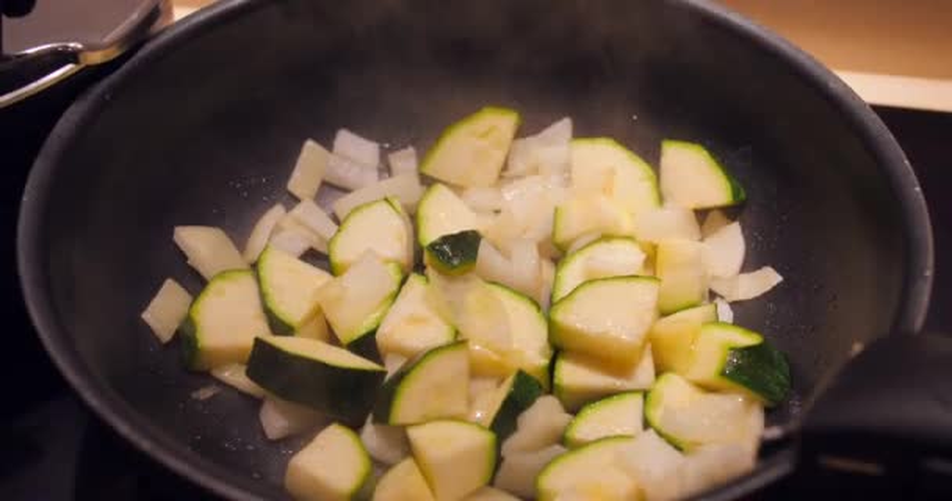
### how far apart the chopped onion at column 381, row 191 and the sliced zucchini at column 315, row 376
95 millimeters

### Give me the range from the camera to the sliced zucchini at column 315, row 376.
417 millimeters

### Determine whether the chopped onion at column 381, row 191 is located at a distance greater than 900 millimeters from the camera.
no

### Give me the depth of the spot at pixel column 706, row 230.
479 millimeters

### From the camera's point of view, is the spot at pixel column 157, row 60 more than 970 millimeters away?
no

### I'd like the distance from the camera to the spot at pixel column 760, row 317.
462 millimeters

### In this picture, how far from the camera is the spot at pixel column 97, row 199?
441 millimeters

